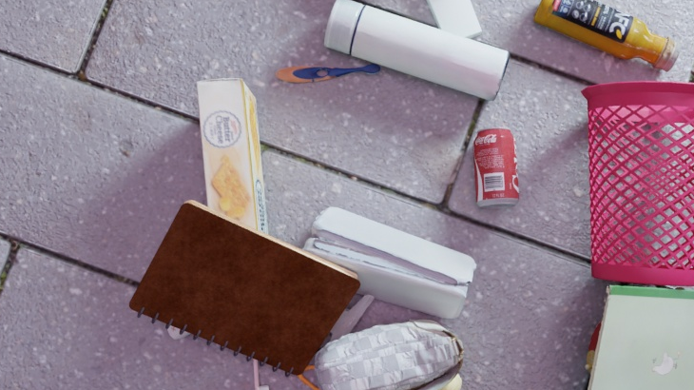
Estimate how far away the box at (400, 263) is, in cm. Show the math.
Opposite edges: (307, 238), (467, 296)
Physical size ≈ 20.9 cm
Size in pixels = √((467 - 307)² + (296 - 238)²) = 170 px
Focal length ≈ 870 px
Depth = focal length × physical size / size in pixels = 870 × 20.9 / 170 = 107.0 cm
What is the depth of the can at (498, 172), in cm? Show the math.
Opposite edges: (493, 128), (498, 205)
Physical size ≈ 9.7 cm
Size in pixels = √((498 - 493)² + (205 - 128)²) = 77 px
Depth = focal length × physical size / size in pixels = 870 × 9.7 / 77 = 109.6 cm
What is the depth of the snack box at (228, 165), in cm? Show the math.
Opposite edges: (229, 78), (242, 226)
Physical size ≈ 18.1 cm
Size in pixels = √((242 - 229)² + (226 - 78)²) = 149 px
Depth = focal length × physical size / size in pixels = 870 × 18.1 / 149 = 105.7 cm
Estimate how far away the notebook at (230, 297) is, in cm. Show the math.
Opposite edges: (154, 255), (329, 334)
Physical size ≈ 22.6 cm
Size in pixels = √((329 - 154)² + (334 - 255)²) = 192 px
Depth = focal length × physical size / size in pixels = 870 × 22.6 / 192 = 102.4 cm
